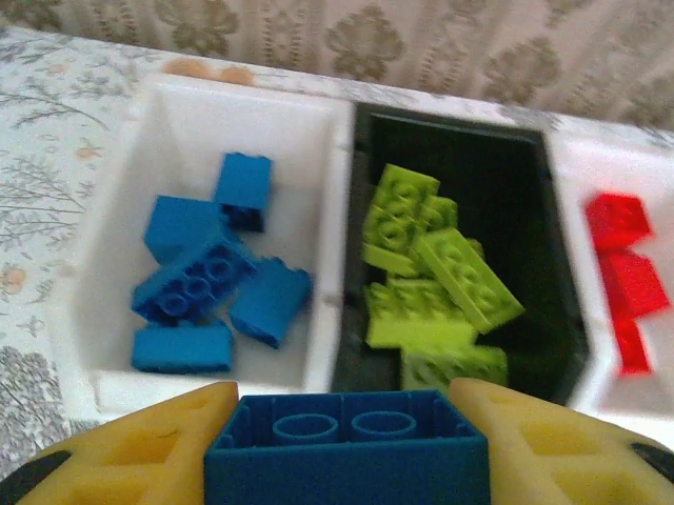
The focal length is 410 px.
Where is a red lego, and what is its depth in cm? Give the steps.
Location: (616, 216)
Edges: (611, 194), (625, 246)
Apparent size = sqrt((625 - 611)**2 + (246 - 194)**2) = 54 px
Physical size ~ 3.7 cm
Distance from the camera = focal length * physical size / apparent size = 410 * 3.7 / 54 = 28.1 cm
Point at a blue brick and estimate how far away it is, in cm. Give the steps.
Location: (394, 447)
Edges: (210, 447), (487, 447)
Apparent size = 487 - 210 = 277 px
Physical size ~ 4.5 cm
Distance from the camera = focal length * physical size / apparent size = 410 * 4.5 / 277 = 6.7 cm
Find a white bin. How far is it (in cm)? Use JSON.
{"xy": [183, 121], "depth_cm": 24.7}
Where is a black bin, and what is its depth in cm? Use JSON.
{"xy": [492, 168], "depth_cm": 26.4}
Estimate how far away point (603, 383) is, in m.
0.194
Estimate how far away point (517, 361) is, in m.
0.233
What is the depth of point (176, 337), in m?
0.211
